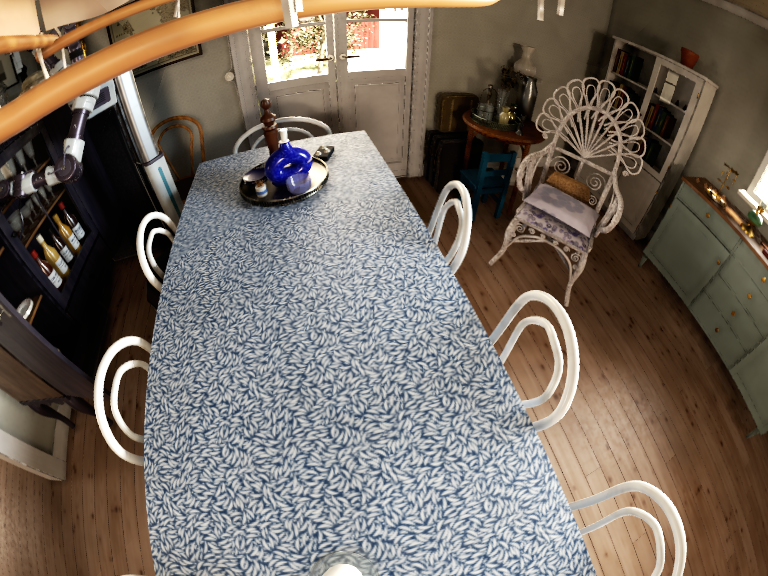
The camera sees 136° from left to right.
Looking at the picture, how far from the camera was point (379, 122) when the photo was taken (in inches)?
87.60

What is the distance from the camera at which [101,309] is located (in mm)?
1566

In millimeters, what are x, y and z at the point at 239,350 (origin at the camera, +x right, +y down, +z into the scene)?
(-355, 154, 733)

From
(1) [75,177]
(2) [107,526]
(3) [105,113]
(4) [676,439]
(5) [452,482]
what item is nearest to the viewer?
(5) [452,482]

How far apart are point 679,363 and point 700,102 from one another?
181.1 centimetres

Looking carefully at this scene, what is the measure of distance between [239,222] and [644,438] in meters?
2.166

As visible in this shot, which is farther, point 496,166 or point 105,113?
point 496,166

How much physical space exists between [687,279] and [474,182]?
1.708 meters

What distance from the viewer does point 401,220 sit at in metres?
1.054

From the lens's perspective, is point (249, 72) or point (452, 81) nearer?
point (249, 72)

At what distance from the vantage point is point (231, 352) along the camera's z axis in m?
0.729

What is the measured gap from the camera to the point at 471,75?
2.067 m

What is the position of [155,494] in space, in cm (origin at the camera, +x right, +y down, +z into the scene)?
(-49.9, 45.1, 48.1)

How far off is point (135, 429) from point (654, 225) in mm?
4028

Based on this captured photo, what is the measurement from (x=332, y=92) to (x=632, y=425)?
2.761m

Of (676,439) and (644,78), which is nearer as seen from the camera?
(676,439)

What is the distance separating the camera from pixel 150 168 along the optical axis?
3.794 feet

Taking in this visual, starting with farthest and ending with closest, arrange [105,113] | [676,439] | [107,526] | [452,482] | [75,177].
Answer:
[105,113], [676,439], [107,526], [75,177], [452,482]

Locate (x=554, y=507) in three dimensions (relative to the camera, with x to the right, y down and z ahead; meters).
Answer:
(0.348, 0.448, 0.491)

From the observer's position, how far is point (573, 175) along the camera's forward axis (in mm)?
2879

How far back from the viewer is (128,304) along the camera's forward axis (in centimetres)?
174.8

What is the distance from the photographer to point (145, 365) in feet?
2.478

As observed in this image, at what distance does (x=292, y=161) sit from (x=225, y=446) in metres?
0.990
